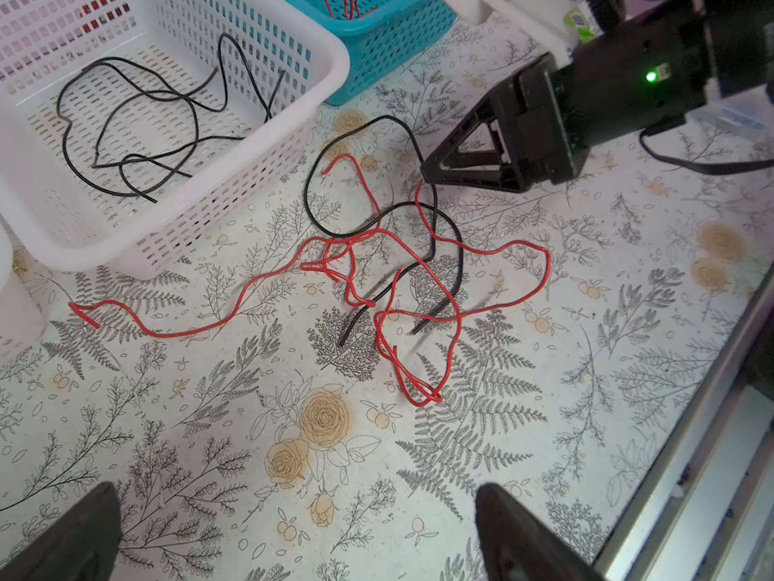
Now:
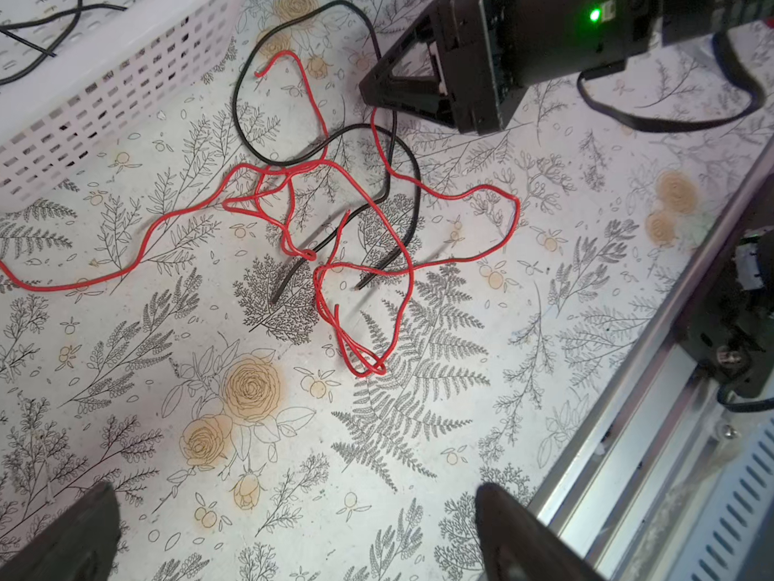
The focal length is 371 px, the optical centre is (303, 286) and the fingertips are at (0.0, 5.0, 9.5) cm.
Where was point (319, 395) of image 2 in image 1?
[383, 426]
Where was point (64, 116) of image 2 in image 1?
[195, 209]
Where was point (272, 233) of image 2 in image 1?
[338, 290]
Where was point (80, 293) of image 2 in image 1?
[190, 339]
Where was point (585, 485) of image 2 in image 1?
[666, 528]
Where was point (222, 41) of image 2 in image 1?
[297, 152]
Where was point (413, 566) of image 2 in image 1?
out of view
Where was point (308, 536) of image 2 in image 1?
[379, 557]
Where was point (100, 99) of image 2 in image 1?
[216, 197]
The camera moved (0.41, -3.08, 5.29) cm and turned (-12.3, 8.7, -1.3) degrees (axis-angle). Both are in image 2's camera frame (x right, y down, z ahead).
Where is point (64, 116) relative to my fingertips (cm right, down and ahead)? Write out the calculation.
Same point in image 1: (195, 209)
Lens distortion: small
Corrected for the turn = (195, 209) rotated by (12.3, -8.7, 1.3) degrees = (122, 109)
Parallax in x = 122 - 64 = 58 px
Pixels from centre = 122 - 303 = -181 px
Depth = (focal length × move right - pixels from centre × move ahead) / parallax = (371 × 0.41 - (-181) × 5.29) / 58 = (152.11 - (-957.49)) / 58 = 1109.6 / 58 = 19.1 cm
Right of the camera ≈ -12.3 cm
Down from the camera ≈ -8.2 cm
From the fingertips = (right, down, depth) - fingertips = (-12.3, -8.2, 19.1) - (0.0, 5.0, 9.5) = (-12.3, -13.2, 9.6) cm
Between the fingers? no
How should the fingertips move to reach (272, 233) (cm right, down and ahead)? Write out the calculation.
Same point in image 1: (338, 290)
Lens distortion: small, but non-square pixels can throw off triangulation
Depth by eye ≈ 26.1 cm
Right of the camera ≈ -2.1 cm
Down from the camera ≈ -3.4 cm
From the fingertips = (right, down, depth) - fingertips = (-2.1, -3.4, 26.1) - (0.0, 5.0, 9.5) = (-2.1, -8.4, 16.6) cm
Between the fingers? no
